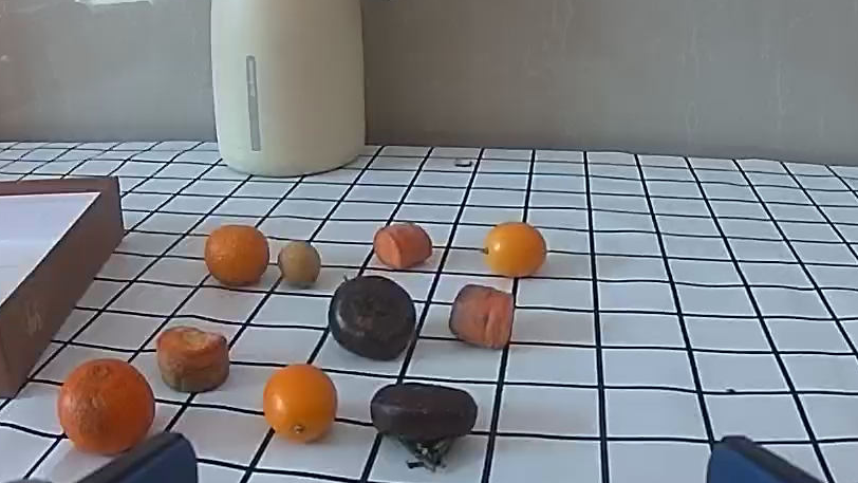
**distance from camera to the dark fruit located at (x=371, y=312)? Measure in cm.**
37.8

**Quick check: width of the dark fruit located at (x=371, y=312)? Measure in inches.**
1.7

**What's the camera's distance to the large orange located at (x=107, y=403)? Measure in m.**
0.295

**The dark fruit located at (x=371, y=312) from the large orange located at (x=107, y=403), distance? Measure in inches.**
5.3

